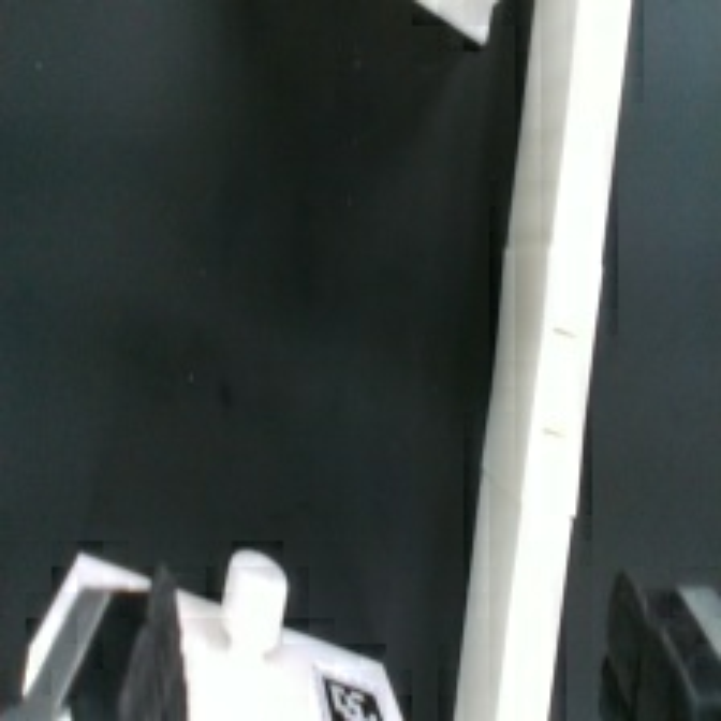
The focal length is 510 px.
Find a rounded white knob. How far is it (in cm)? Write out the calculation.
Pixel: (255, 590)
Endpoints: (223, 601), (284, 601)
Span in the image = 284 − 223 = 61 px
True span ≈ 1.9 cm
Depth = focal length × true span / span in the image = 510 × 1.9 / 61 = 15.9 cm
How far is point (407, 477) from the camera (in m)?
0.20
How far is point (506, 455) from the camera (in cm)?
18.9
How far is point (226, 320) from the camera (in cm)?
17.8
